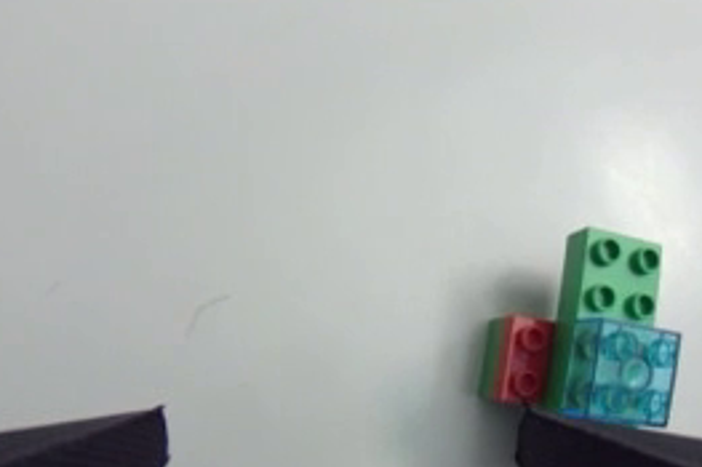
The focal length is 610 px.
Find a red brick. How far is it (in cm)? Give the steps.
Pixel: (519, 356)
Edge pixels: (510, 403), (523, 316)
Apparent size = √((523 − 510)² + (403 − 316)²) = 88 px
Real size ≈ 3.2 cm
Distance from the camera = focal length × real size ÷ apparent size = 610 × 3.2 ÷ 88 = 22.2 cm
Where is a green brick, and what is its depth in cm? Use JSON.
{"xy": [617, 270], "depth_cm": 18.9}
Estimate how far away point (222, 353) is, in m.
0.230
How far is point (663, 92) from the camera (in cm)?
25.7
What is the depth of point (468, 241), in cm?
24.1
